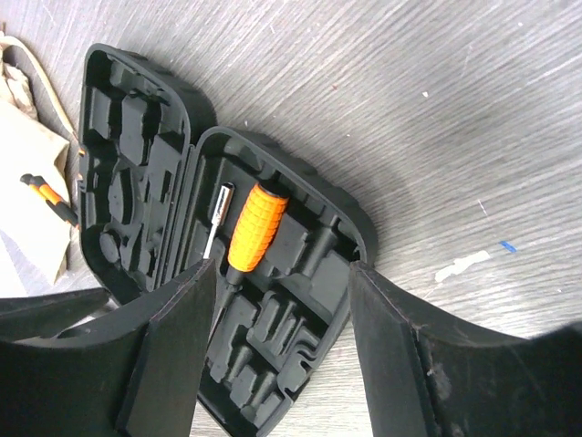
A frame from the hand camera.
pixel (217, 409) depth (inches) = 13
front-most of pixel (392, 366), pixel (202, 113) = pixel (392, 366)
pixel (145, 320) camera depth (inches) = 3
